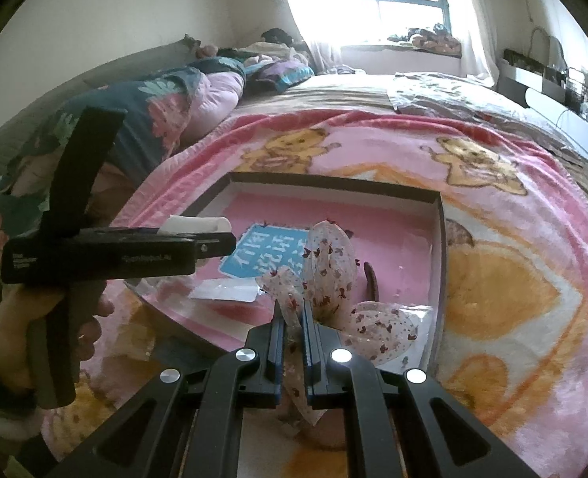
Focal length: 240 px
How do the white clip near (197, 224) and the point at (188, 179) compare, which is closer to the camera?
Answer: the white clip near (197, 224)
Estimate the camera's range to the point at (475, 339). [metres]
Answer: 0.150 metres
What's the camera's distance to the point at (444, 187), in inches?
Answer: 11.8 inches
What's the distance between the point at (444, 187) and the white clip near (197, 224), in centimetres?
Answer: 32.4 centimetres
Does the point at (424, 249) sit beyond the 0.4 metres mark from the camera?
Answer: no
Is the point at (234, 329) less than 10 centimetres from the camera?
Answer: no
